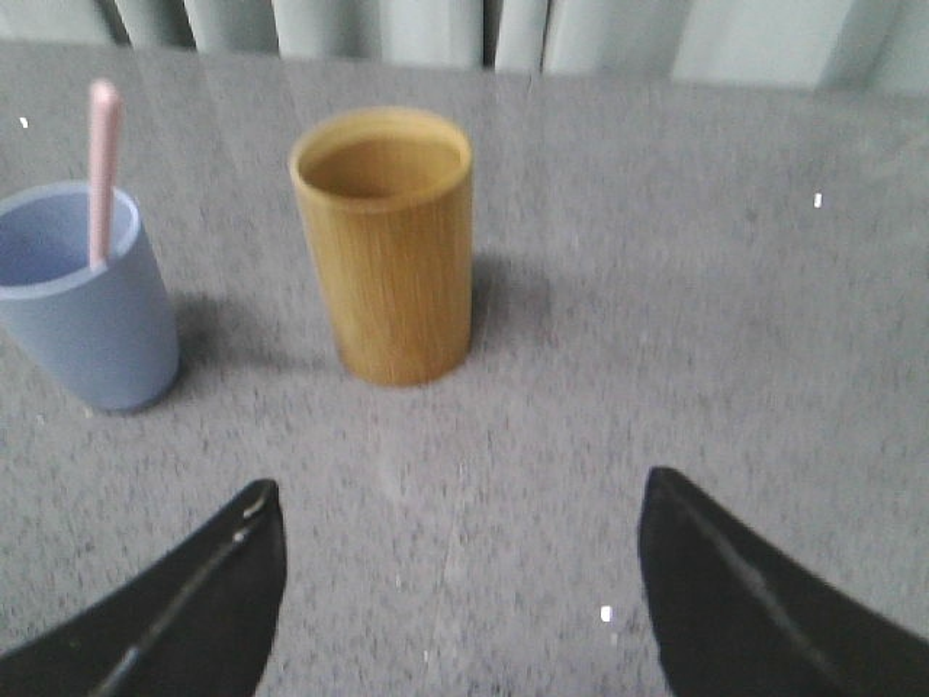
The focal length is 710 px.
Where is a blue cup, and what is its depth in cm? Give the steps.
Position in the image: (97, 327)
Edges: (44, 186), (116, 410)
Span in pixels = sqrt((116 - 44)^2 + (410 - 186)^2) = 235 px
Physical span: about 11.6 cm
Distance = focal length * physical span / span in pixels = 710 * 11.6 / 235 = 35.0 cm
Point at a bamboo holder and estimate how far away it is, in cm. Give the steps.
Position in the image: (382, 174)
Edges: (380, 108), (380, 384)
Span in pixels = 384 - 108 = 276 px
Physical span: about 14.2 cm
Distance = focal length * physical span / span in pixels = 710 * 14.2 / 276 = 36.5 cm
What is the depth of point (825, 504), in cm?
34.5
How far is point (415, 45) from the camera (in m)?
0.642
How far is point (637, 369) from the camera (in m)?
0.403
